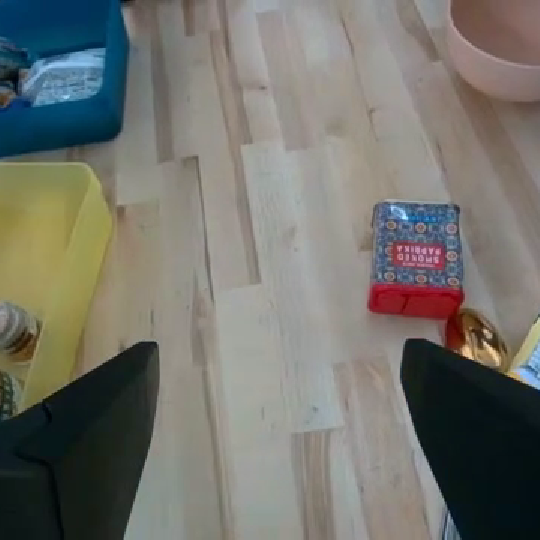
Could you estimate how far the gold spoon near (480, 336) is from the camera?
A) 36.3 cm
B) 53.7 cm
A) 36.3 cm
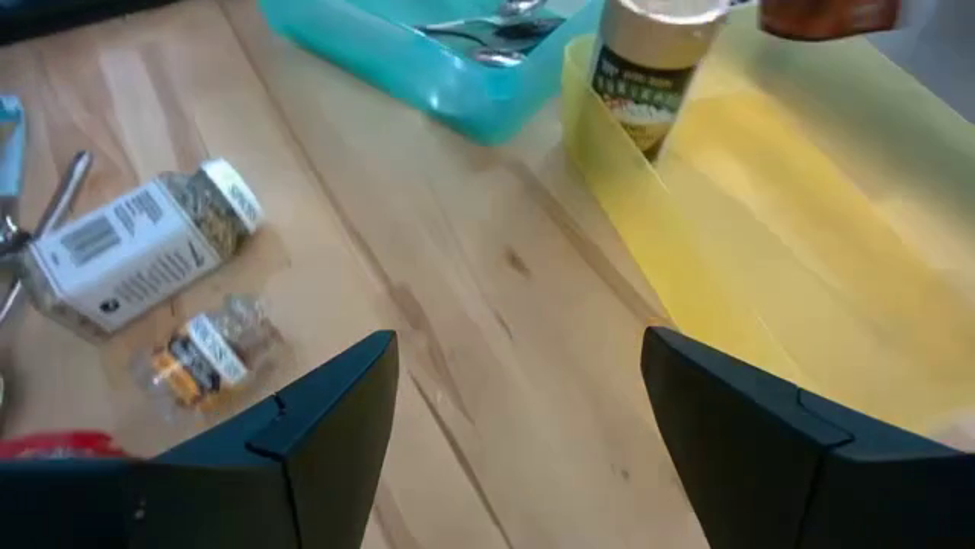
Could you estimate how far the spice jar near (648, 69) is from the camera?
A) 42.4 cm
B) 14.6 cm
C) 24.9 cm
C) 24.9 cm
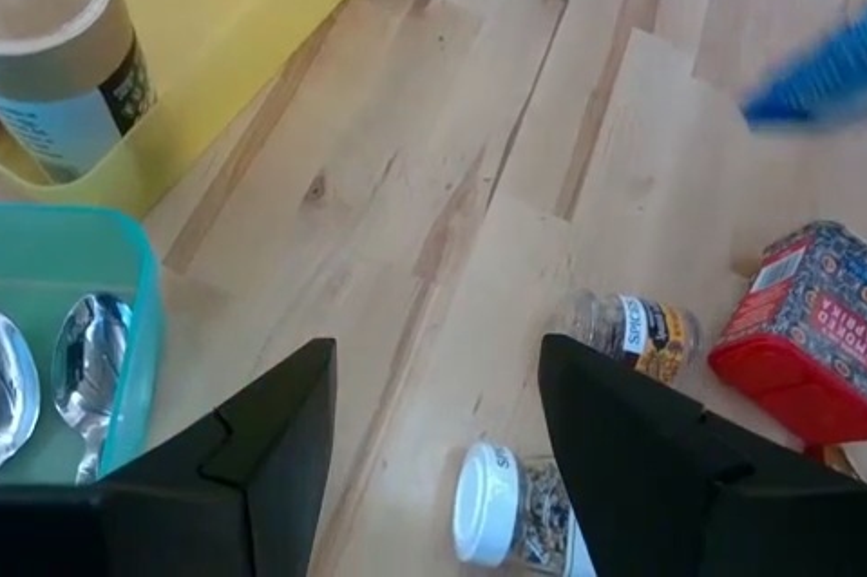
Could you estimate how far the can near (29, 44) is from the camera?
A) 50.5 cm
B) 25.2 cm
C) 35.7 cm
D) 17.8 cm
D) 17.8 cm
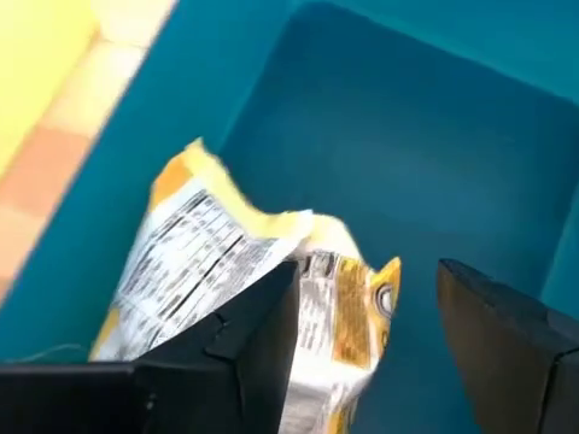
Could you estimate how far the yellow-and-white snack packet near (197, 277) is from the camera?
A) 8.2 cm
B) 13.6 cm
B) 13.6 cm
